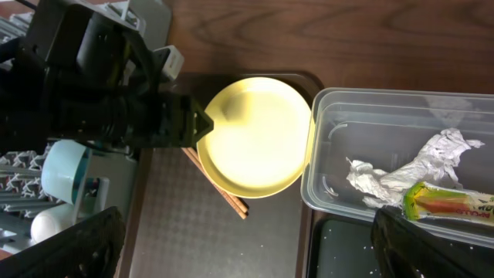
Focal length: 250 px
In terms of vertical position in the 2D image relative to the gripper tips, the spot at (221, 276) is further down.
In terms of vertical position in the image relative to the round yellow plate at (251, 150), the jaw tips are further down.
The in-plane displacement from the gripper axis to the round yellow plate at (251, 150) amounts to 0.8 centimetres to the right and 11.1 centimetres down.
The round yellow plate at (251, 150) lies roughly 30.0 centimetres from the fingertips.
